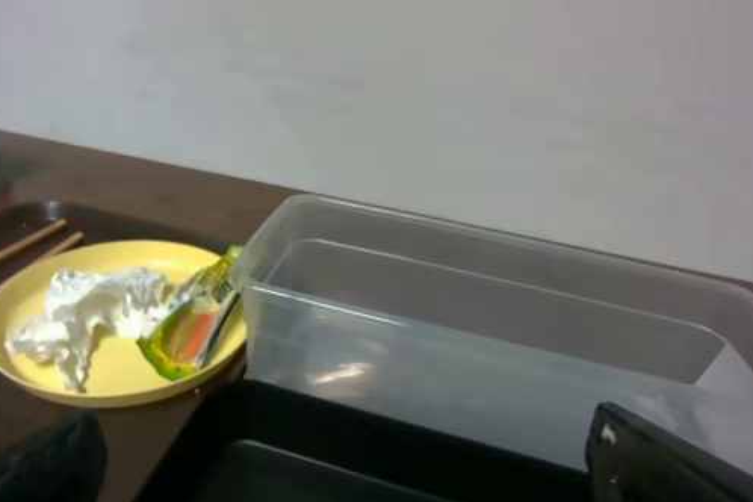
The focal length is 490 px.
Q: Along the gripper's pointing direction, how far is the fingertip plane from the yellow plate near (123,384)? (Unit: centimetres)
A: About 17.9 centimetres.
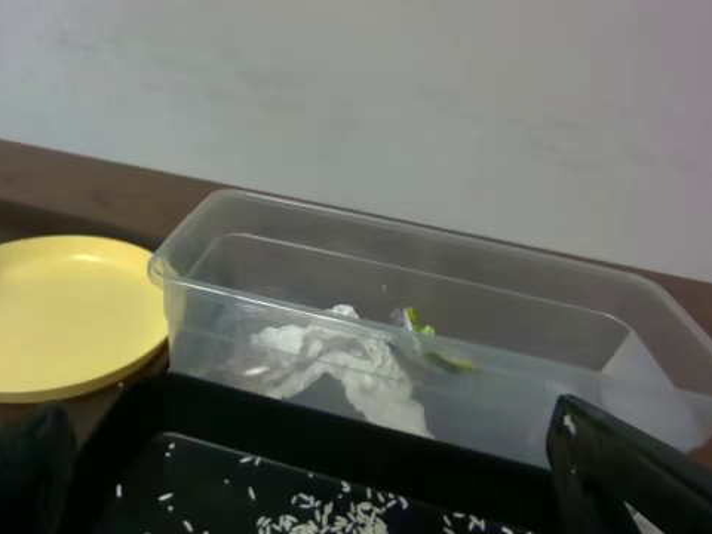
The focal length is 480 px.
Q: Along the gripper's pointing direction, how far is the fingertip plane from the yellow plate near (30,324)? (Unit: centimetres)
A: About 22.4 centimetres.
